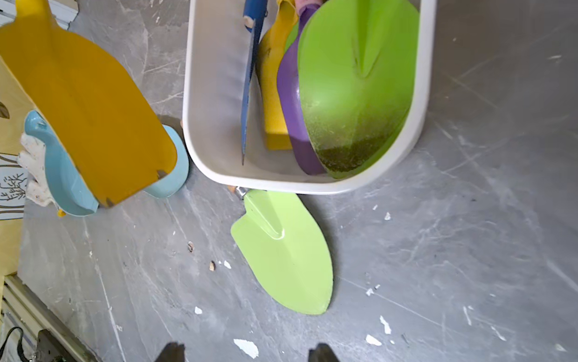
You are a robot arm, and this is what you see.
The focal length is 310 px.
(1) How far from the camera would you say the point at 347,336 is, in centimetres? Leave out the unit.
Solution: 23.4
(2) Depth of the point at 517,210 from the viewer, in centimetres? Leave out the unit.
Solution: 19.3
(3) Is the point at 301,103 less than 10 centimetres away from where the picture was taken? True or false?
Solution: False
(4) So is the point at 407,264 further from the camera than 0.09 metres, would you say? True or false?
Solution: True
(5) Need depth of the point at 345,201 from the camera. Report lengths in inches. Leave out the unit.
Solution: 9.4
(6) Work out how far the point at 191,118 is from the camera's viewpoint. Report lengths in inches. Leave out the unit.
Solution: 9.1
